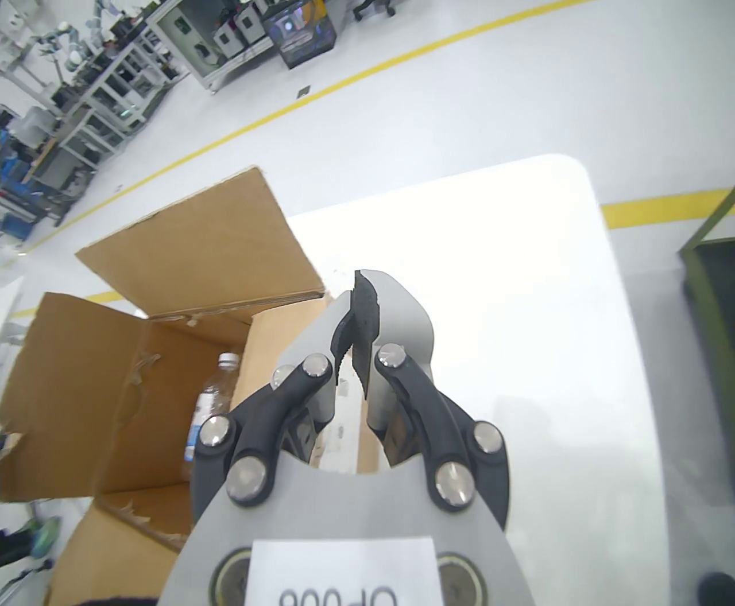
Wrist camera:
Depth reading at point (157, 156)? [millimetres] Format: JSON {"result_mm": 3032}
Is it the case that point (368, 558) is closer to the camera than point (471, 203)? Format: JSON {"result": true}
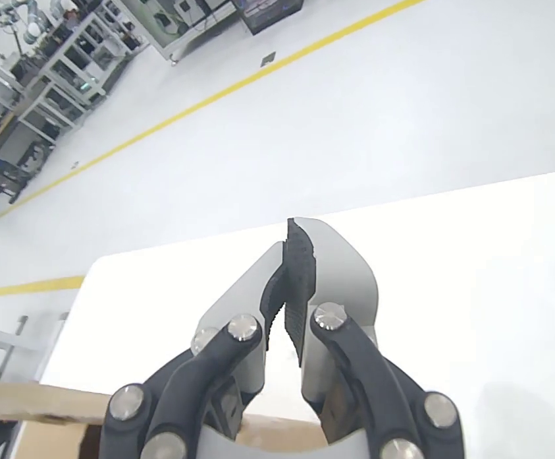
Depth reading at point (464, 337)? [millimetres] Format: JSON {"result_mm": 277}
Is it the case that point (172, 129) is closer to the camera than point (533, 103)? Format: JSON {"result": false}
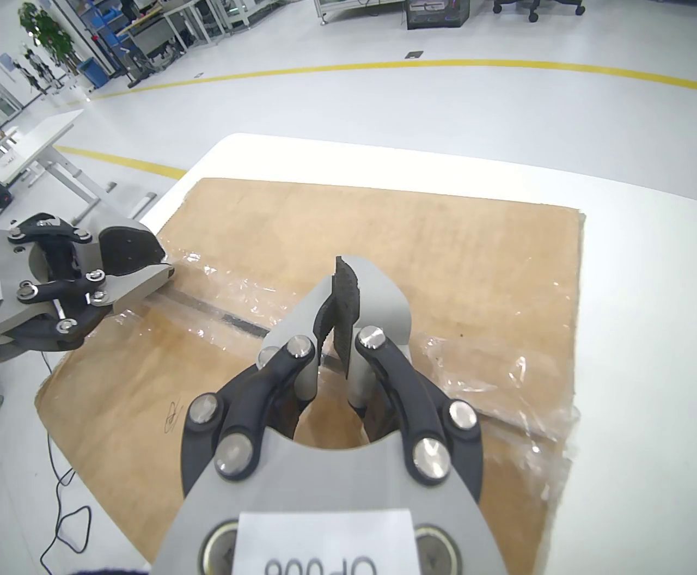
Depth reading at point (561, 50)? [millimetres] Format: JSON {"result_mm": 1421}
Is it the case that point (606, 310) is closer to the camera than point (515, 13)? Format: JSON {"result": true}
